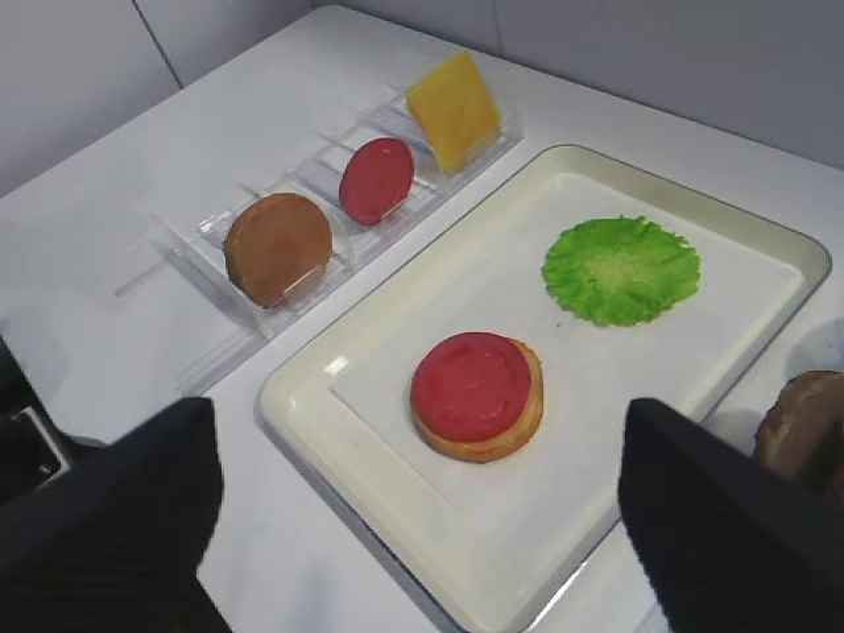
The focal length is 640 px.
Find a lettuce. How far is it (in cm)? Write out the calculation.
Location: (616, 271)
Edge pixels: (542, 268), (699, 274)
Span in pixels = √((699 − 542)² + (274 − 268)²) = 157 px
Real span ≈ 11.8 cm
Depth = focal length × real span / span in pixels = 640 × 11.8 / 157 = 48.1 cm
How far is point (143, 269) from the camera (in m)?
0.640
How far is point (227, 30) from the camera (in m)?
0.959
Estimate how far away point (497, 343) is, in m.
0.458
